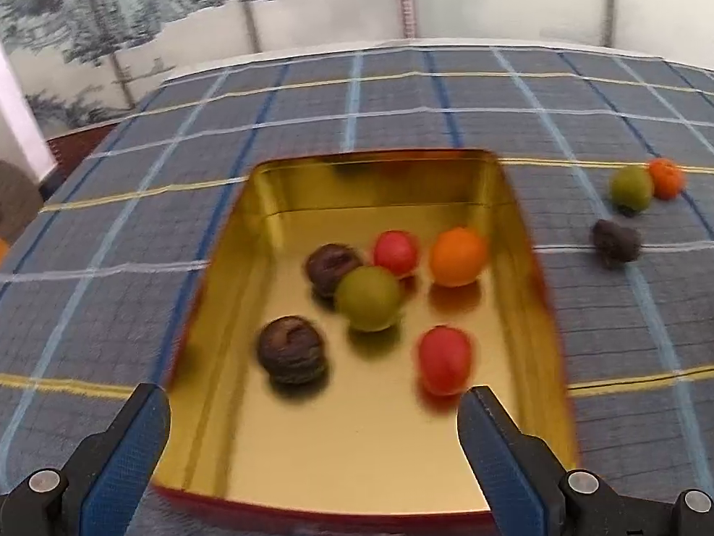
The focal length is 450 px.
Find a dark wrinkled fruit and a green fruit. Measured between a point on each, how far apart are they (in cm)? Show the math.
Dark wrinkled fruit: pixel (291, 349), depth ≈ 22.5 cm
Green fruit: pixel (367, 293), depth ≈ 23.5 cm
Difference in the image plane ≈ 4.9 cm
Depth difference = 23.5 - 22.5 = 1.0 cm
Straight-line distance = √(difference in the image plane² + depth difference²) = √(4.9² + 1.0²) = 5.0 cm
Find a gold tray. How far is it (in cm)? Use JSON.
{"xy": [364, 447], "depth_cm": 20.6}
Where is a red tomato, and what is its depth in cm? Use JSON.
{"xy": [444, 349], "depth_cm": 20.5}
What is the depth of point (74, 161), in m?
1.597
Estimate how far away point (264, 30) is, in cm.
112.7
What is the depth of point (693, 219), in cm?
26.6
